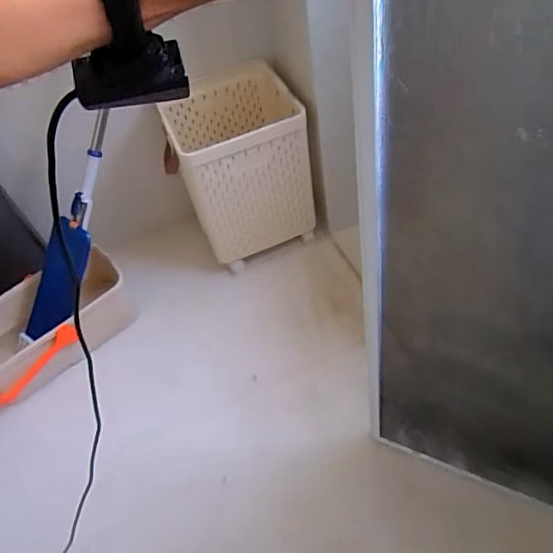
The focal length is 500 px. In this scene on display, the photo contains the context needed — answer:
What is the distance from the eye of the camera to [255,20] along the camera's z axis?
0.834 meters

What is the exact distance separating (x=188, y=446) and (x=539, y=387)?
2.920 feet

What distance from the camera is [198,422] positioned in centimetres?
134.3

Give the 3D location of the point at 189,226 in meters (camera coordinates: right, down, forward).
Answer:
(-0.303, -0.175, 1.742)

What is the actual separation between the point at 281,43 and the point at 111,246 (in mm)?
1080

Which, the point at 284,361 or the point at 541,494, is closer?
the point at 541,494

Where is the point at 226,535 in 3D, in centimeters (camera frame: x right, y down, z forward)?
(-11.5, 59.5, 115.0)

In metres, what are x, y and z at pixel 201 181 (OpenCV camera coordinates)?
(-0.194, -0.244, 1.290)

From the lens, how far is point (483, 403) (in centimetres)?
83.9

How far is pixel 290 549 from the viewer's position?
1.124 m

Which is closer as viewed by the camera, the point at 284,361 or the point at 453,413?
the point at 453,413

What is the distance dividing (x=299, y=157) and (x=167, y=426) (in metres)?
0.796

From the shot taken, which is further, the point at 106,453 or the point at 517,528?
the point at 106,453

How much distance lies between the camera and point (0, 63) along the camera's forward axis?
251 mm

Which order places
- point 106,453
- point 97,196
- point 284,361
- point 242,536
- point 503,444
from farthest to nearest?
point 97,196 > point 284,361 > point 106,453 > point 242,536 > point 503,444

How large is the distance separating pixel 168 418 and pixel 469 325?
918 mm

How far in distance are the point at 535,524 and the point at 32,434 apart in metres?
1.262

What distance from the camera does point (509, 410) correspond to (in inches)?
31.94

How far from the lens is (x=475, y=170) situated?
18.65 inches

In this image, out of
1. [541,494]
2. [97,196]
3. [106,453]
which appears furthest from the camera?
[97,196]

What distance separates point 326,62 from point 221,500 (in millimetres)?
1012

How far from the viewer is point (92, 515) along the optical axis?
3.805ft

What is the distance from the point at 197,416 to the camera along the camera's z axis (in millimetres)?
1352
